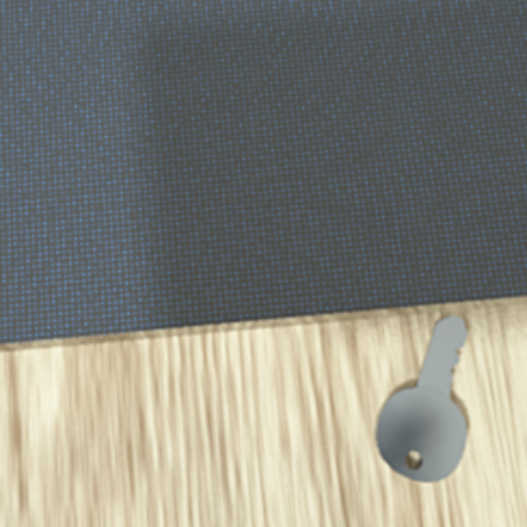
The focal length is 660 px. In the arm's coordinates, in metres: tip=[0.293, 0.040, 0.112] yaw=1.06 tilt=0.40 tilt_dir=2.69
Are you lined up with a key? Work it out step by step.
Key: at (425, 412)
Going straight down, the gripper lands at: (259, 438)
Error right in the image ≈ 0.039 m
Error up in the image ≈ 0.007 m
Image right, in the arm's axes = (cos(yaw), sin(yaw)) = (cos(1.06), sin(1.06)) = (0.489, 0.872)
Image up, in the arm's axes = (-sin(yaw), cos(yaw)) = (-0.872, 0.489)
Move = error right * image right + error up * image up = 0.039 * (0.489, 0.872) + 0.007 * (-0.872, 0.489) = (0.013, 0.037) m
New position = tip + move = (0.293, 0.040) + (0.013, 0.037) = (0.306, 0.077) m
Length of the move = sqrt(0.013^2 + 0.037^2) = 0.039 m
Lined up (within 0.02 m)? 0.039 >= 0.02, so no
